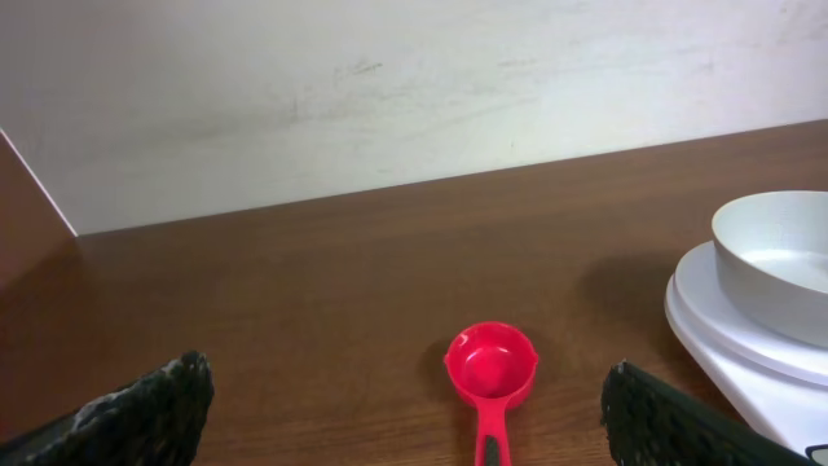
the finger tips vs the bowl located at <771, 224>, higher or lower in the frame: lower
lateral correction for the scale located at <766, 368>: right
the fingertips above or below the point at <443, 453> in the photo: above
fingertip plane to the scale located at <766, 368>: 11.3 cm
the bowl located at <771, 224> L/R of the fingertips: right
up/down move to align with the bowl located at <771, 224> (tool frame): down by 5.3 cm
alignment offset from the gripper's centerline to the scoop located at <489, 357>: right by 5.5 cm; down by 14.3 cm
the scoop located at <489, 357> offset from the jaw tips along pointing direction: 16.4 cm
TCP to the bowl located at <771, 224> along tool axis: 20.1 cm
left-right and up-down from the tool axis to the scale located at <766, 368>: right by 20.6 cm; down by 10.5 cm
